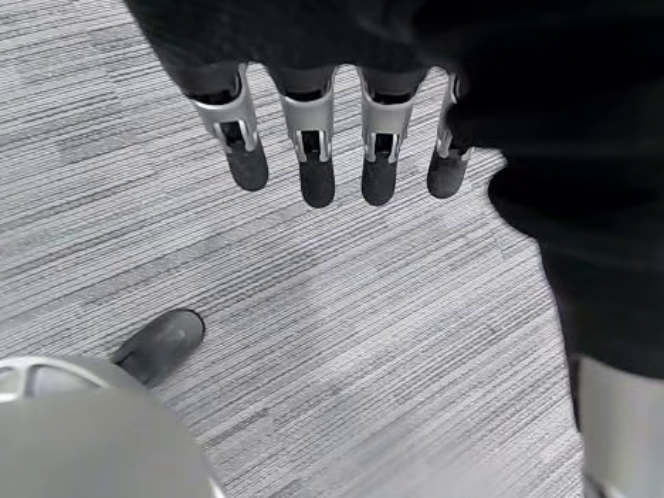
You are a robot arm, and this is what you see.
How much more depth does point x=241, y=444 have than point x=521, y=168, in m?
About 0.487 meters.

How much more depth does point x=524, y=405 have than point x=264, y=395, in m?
About 0.098 meters.

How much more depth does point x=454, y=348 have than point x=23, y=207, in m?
About 0.108 meters.

